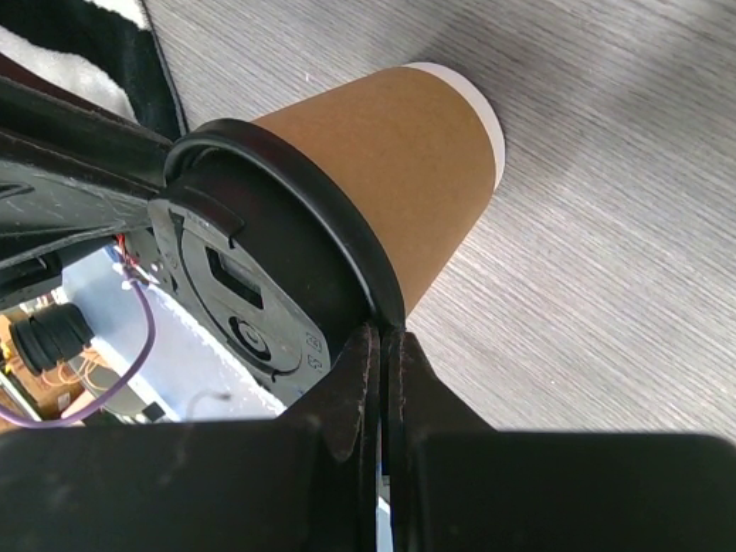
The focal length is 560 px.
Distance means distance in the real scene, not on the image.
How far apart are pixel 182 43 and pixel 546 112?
8.48 inches

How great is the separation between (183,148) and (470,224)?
0.295 ft

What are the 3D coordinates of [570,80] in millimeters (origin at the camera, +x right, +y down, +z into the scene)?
(63, -61, 169)

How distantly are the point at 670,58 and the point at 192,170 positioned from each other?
133 mm

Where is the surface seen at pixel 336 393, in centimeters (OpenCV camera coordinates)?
(-0.5, 2.0, 9.6)

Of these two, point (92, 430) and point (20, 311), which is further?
point (20, 311)

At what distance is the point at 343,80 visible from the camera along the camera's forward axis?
0.775 ft

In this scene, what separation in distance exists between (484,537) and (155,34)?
0.347 m

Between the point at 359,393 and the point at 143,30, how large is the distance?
0.295 m

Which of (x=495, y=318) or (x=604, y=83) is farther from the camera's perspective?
(x=495, y=318)

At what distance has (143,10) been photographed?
1.021ft

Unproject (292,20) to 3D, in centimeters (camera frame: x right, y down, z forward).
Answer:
(-3.2, -10.9, 23.8)

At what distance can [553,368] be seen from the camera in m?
0.243

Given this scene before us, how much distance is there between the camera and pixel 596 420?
0.243 meters

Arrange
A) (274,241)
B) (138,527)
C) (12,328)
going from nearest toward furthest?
(138,527)
(274,241)
(12,328)

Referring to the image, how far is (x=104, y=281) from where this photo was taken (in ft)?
2.284

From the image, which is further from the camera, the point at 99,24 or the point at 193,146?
the point at 99,24

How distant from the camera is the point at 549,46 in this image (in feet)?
0.550

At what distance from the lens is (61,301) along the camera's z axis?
2.971 feet

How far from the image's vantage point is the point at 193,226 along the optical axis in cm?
14.5

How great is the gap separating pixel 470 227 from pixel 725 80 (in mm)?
82

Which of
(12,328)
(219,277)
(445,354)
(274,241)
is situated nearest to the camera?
(274,241)

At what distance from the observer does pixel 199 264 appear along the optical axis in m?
0.162
